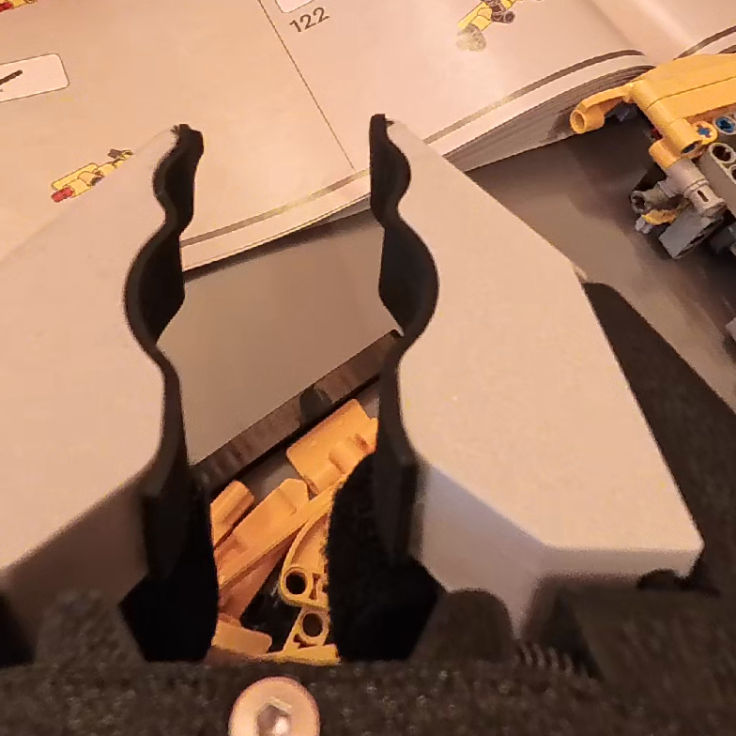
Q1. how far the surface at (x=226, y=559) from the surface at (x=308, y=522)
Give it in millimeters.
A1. 21 mm.

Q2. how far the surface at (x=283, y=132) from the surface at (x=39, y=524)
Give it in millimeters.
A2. 188 mm.

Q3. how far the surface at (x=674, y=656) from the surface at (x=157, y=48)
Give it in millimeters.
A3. 241 mm.

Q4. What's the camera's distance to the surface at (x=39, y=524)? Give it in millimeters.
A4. 68 mm.

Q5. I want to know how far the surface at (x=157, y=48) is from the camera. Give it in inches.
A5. 9.5 in.

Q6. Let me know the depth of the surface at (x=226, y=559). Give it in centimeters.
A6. 18.8 cm.

